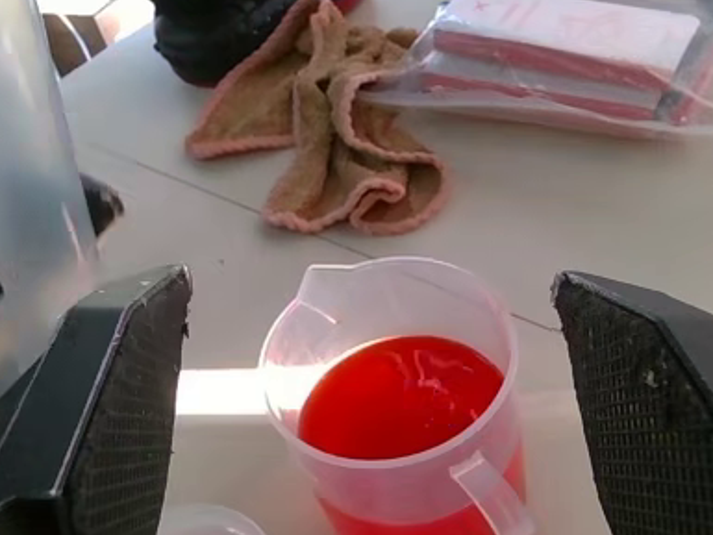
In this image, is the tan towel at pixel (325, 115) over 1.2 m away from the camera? no
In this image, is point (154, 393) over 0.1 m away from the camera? no
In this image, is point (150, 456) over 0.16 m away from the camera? no
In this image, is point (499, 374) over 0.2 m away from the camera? yes
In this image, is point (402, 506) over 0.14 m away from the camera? yes
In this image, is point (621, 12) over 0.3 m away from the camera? yes
